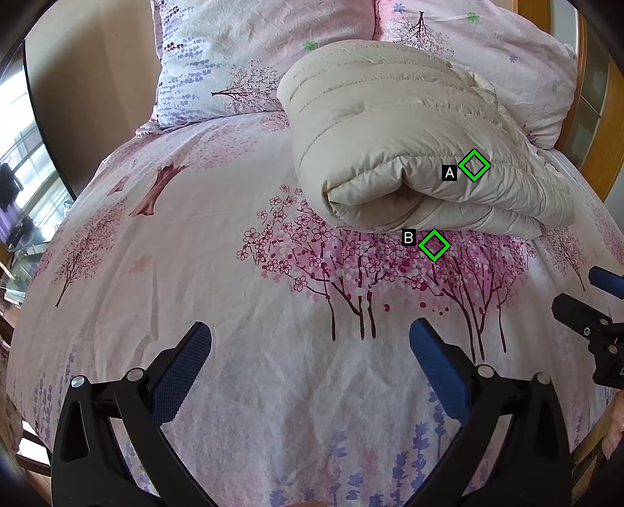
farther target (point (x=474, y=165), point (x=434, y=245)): point (x=434, y=245)
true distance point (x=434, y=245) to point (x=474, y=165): 7 centimetres
